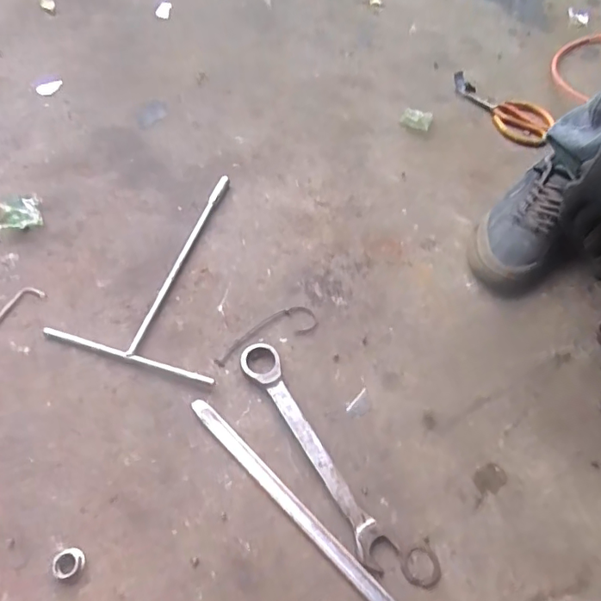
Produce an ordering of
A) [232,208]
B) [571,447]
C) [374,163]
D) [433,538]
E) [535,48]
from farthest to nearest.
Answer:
[535,48] > [374,163] > [232,208] > [571,447] > [433,538]

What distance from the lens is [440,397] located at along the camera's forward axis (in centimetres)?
58.5

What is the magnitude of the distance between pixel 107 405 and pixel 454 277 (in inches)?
17.65

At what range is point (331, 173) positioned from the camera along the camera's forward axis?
0.78 m

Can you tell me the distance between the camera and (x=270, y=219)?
0.71 meters

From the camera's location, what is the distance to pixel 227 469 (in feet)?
1.72

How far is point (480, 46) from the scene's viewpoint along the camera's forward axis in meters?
0.97

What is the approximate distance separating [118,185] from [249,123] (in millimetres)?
217

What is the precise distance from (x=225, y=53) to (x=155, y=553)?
79.8 cm

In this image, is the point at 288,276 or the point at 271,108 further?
the point at 271,108

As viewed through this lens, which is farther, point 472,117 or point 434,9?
point 434,9

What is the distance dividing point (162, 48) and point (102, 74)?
11.0 centimetres

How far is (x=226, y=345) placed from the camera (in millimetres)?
599

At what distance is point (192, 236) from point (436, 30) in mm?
660

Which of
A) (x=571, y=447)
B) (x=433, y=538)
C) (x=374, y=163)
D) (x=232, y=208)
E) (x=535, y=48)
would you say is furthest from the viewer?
(x=535, y=48)

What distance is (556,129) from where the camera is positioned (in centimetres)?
64.4

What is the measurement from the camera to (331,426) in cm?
56.0

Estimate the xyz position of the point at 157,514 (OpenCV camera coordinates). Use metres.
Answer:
(-0.138, 0.207, 0.507)

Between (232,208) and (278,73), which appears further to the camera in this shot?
(278,73)

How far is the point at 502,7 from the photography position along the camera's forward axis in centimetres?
103.5

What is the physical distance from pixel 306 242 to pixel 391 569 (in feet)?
1.28

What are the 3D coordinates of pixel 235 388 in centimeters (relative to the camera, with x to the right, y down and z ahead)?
(-7.1, 9.7, 57.3)

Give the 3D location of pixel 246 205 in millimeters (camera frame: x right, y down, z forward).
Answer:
(-74, -131, 722)
